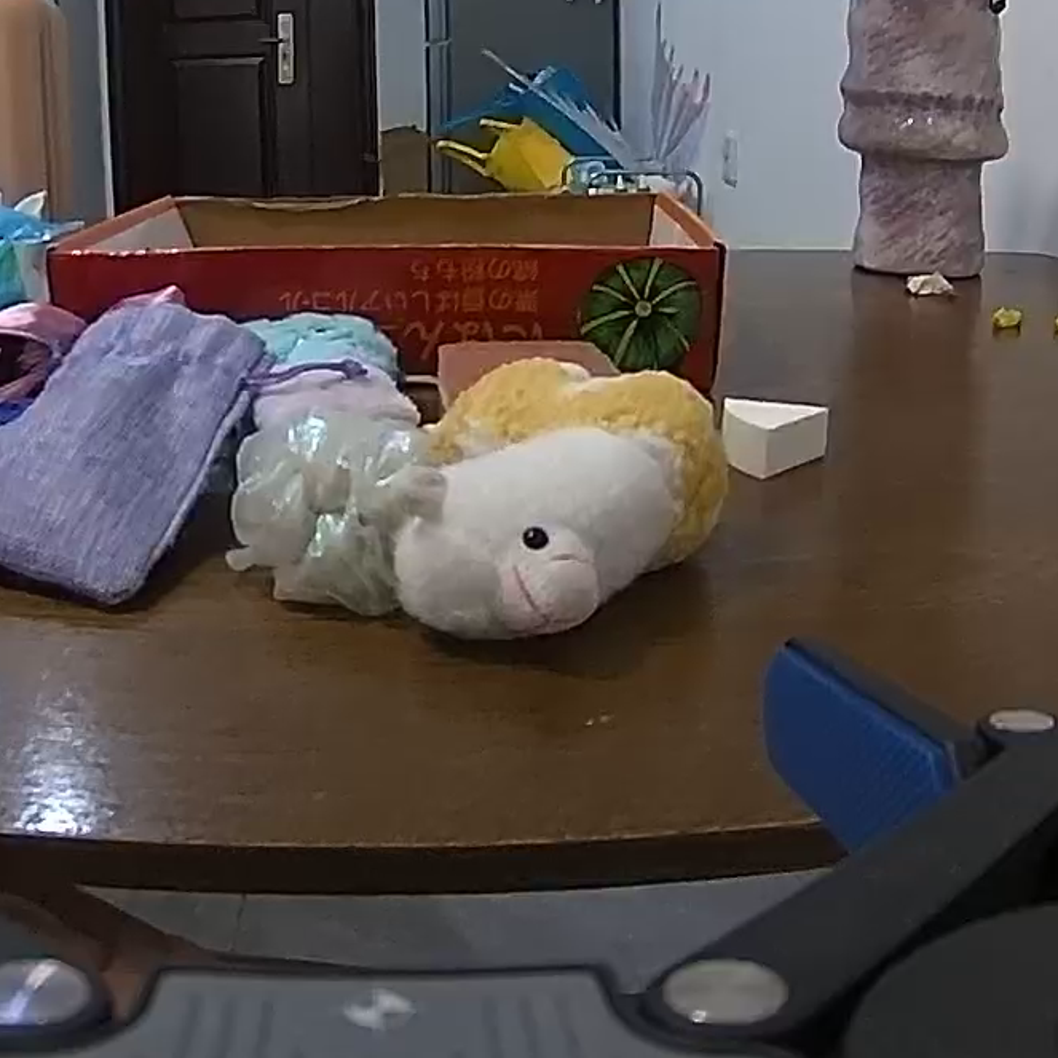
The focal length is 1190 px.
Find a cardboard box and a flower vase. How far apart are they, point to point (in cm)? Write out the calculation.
Cardboard box: at (623, 275), depth ≈ 54.9 cm
Flower vase: at (924, 131), depth ≈ 80.7 cm
Difference in the image plane ≈ 31.8 cm
Depth difference = 80.7 - 54.9 = 25.8 cm
Distance = √(difference in the image plane² + depth difference²) = √(31.8² + 25.8²) = 40.9 cm
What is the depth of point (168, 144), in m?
5.09
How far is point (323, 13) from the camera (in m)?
4.96
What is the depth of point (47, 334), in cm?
52.2
